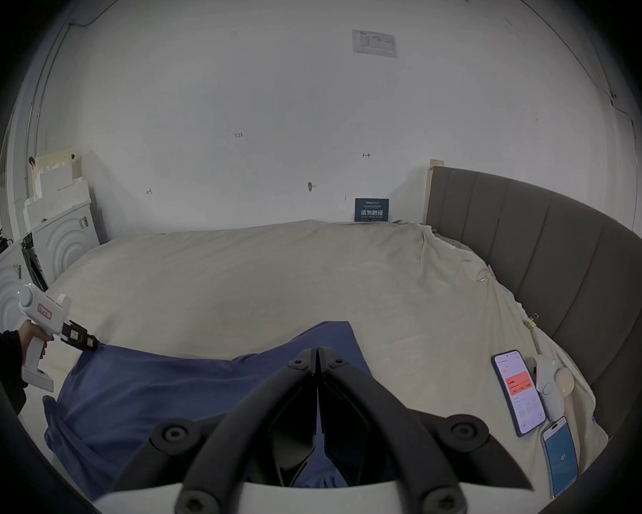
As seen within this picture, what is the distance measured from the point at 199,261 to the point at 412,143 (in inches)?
44.63

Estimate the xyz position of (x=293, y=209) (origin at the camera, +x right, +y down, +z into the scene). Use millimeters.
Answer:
(-145, -254, 1070)

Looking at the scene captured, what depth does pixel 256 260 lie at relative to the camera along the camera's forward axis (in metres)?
0.670

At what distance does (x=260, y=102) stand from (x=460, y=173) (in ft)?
3.181

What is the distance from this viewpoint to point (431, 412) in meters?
0.225

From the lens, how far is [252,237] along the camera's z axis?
2.861 ft

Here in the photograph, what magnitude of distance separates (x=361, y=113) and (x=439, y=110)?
44.6 cm

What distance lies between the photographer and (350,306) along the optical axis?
1.505ft

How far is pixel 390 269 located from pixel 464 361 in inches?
13.47

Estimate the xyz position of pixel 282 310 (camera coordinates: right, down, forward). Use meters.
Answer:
(-0.089, 0.123, 0.452)

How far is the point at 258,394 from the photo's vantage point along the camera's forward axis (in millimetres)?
61

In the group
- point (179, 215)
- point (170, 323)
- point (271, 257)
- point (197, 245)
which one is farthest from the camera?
point (179, 215)

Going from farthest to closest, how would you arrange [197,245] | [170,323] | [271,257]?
[197,245]
[271,257]
[170,323]

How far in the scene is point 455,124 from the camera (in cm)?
81.1

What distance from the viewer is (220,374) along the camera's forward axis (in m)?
0.295

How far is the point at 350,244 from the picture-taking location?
755 mm

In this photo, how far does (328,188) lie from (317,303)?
0.720m

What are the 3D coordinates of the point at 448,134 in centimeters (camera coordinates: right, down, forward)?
(70.0, -67.7, 84.4)

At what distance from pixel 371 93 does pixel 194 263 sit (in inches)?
43.73

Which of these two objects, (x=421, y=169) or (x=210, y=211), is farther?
(x=210, y=211)

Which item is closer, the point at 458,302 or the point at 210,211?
the point at 458,302

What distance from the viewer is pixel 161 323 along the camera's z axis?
0.389 metres
